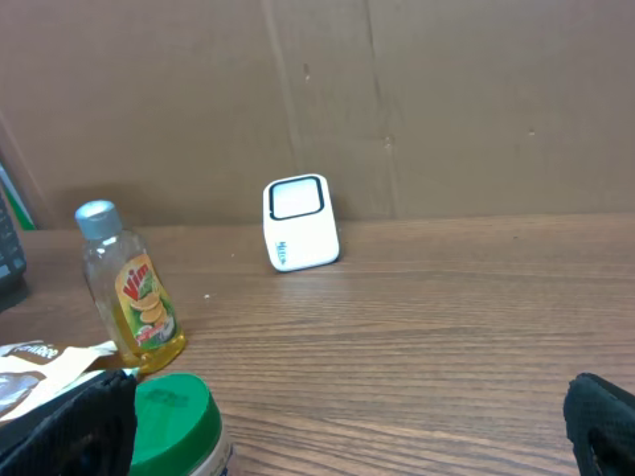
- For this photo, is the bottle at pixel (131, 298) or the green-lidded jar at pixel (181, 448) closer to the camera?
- the green-lidded jar
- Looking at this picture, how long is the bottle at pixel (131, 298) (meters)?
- 0.166m
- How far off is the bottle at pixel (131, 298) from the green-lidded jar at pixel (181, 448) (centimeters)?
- 19.9cm
